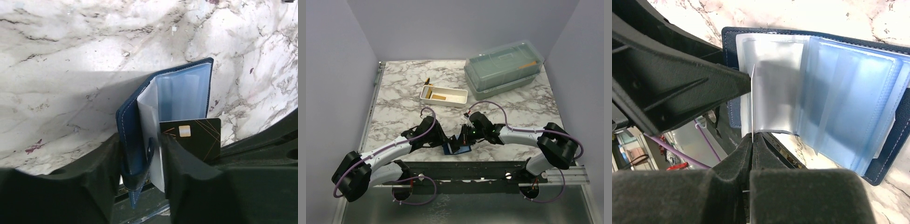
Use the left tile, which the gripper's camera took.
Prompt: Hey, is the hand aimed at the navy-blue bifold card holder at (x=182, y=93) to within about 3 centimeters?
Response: Nope

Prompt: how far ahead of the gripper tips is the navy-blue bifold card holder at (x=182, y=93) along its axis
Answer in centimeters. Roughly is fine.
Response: About 6 centimeters

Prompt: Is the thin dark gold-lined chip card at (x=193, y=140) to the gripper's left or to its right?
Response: Right

